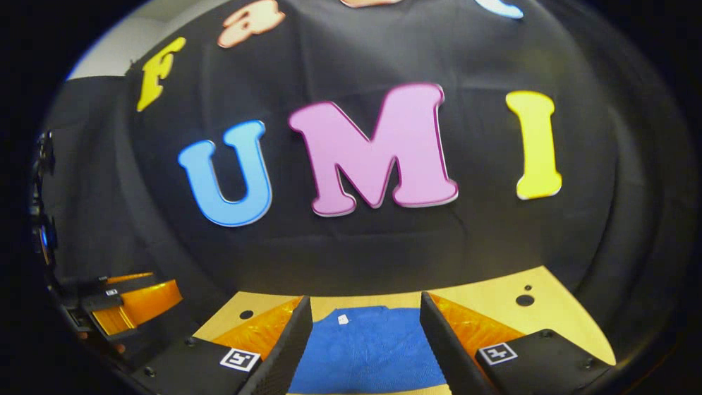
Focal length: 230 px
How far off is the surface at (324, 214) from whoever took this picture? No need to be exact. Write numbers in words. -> Five hundred seventy-five millimetres
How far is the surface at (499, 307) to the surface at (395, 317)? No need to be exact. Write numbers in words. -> Two hundred eighty-six millimetres
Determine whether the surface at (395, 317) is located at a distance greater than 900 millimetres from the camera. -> No
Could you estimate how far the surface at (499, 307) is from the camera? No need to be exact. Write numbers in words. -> Four hundred thirty-five millimetres
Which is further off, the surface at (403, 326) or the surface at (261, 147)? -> The surface at (261, 147)
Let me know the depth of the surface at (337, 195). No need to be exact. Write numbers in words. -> Five hundred forty-nine millimetres
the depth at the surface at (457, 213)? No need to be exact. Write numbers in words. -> Five hundred seven millimetres
